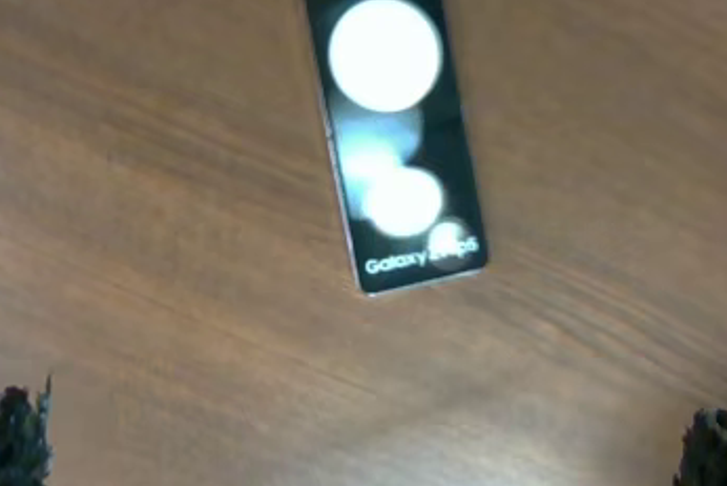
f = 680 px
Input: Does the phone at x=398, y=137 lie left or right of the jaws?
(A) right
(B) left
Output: (A)
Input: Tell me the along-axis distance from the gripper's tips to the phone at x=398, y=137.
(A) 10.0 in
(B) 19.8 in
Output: (A)
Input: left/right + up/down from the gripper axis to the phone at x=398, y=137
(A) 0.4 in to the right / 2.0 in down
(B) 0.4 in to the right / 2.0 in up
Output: (A)
